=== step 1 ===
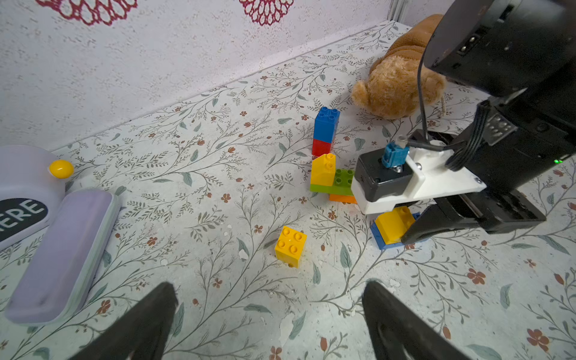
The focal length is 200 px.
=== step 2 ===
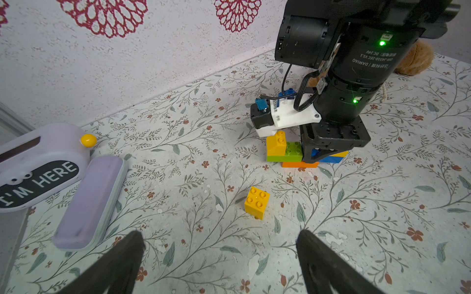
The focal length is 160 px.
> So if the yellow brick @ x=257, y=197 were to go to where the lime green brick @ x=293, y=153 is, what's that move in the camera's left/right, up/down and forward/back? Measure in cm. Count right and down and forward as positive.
[6.9, -6.5, 2.7]
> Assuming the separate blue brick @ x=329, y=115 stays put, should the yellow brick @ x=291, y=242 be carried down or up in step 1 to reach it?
up
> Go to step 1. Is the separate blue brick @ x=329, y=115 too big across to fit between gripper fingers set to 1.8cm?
Yep.
